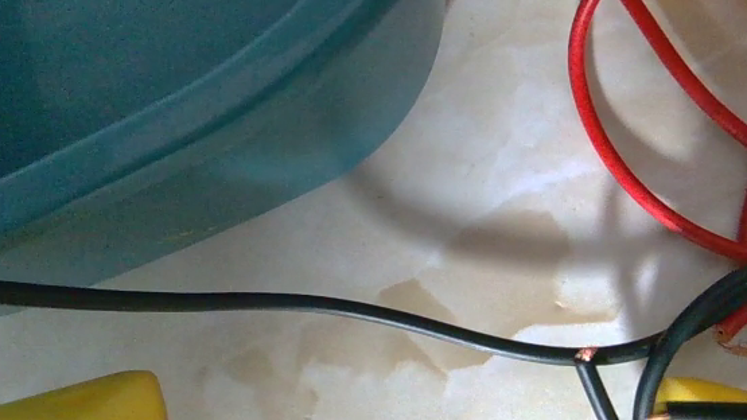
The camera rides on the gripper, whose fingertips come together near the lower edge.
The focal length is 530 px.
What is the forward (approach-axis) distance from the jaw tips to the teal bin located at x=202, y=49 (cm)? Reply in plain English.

Along where the gripper points, the separation between its tips and the teal bin located at x=202, y=49 is 5.8 cm.

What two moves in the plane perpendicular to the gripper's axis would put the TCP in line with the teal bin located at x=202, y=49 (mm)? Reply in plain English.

To line the gripper up with the teal bin located at x=202, y=49 in its own frame, it should move 48 mm to the left and 51 mm up.

